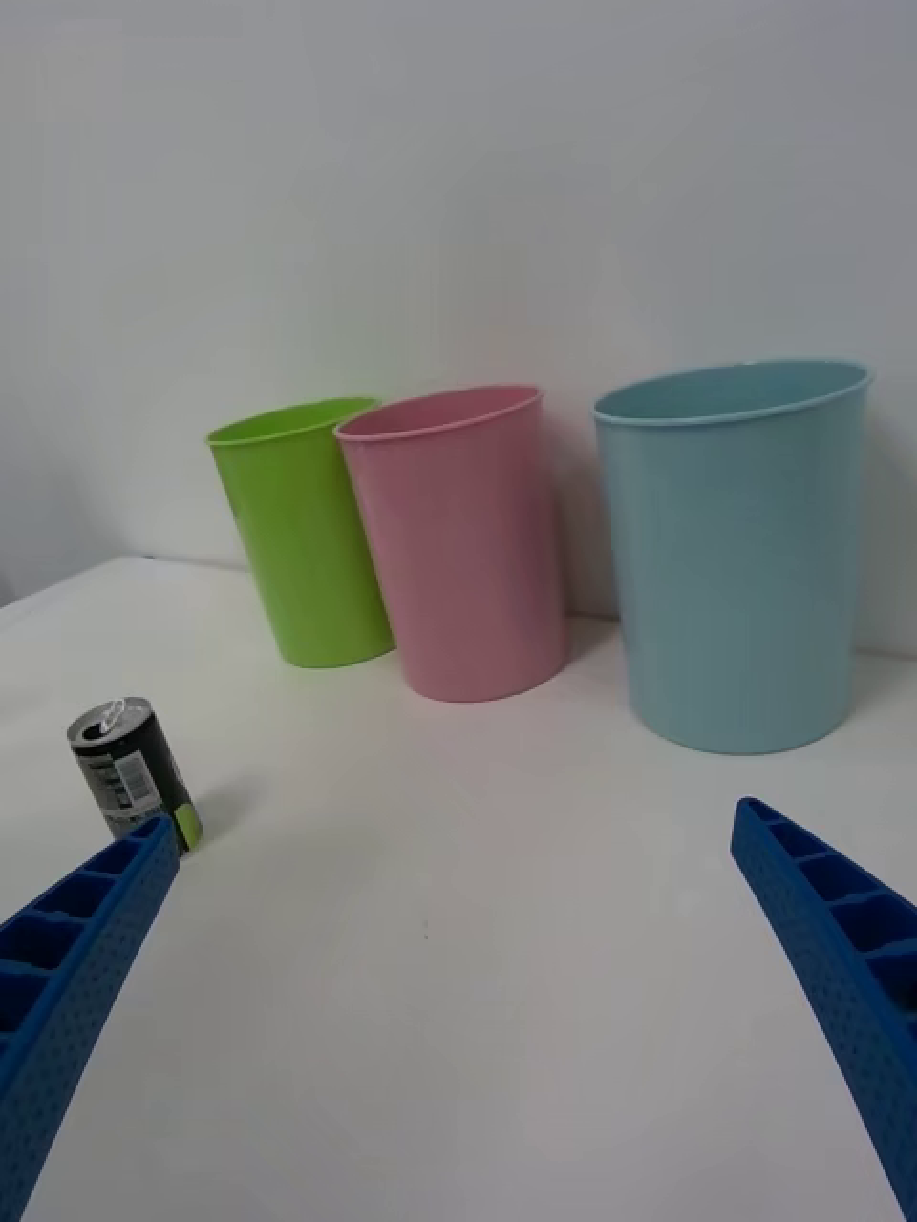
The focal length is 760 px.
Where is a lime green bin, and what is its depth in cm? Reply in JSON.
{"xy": [295, 506], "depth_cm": 63.8}
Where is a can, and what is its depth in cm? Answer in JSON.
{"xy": [125, 757], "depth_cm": 45.5}
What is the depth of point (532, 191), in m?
0.563
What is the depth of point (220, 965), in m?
0.407
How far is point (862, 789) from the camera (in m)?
0.437
